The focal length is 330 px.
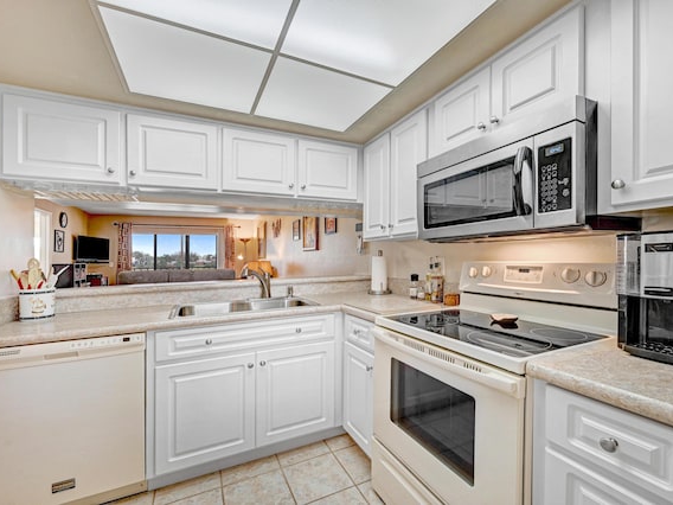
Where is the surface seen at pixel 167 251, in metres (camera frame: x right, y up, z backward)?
(-3.89, 0.01, -7.73)

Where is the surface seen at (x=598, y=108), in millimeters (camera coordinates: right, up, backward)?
(849, 465, -1039)

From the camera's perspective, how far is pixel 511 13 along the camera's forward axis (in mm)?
1170

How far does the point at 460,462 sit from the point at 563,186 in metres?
1.01

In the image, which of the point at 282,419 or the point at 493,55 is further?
the point at 282,419

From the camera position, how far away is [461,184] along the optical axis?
1.49 m

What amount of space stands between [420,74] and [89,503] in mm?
2541

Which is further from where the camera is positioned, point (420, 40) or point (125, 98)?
point (125, 98)

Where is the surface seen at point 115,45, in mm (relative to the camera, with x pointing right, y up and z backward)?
(-873, 819, -1332)

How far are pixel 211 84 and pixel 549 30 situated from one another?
147 centimetres

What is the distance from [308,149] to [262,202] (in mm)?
494

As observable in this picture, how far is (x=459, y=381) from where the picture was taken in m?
1.14

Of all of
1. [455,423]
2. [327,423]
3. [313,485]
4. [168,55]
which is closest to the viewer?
[455,423]

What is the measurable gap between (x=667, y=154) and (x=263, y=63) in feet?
4.85

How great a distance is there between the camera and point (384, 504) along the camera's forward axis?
1.55 metres

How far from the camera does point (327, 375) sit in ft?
6.78

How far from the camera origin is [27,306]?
175 centimetres

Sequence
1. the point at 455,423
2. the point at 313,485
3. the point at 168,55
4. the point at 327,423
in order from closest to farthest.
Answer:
the point at 455,423 → the point at 168,55 → the point at 313,485 → the point at 327,423

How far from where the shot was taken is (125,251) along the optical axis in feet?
24.5

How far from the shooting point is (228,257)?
8209 mm

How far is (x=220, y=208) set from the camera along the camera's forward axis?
2381 mm

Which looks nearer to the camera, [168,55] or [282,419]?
[168,55]

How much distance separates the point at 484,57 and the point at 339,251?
7.24ft
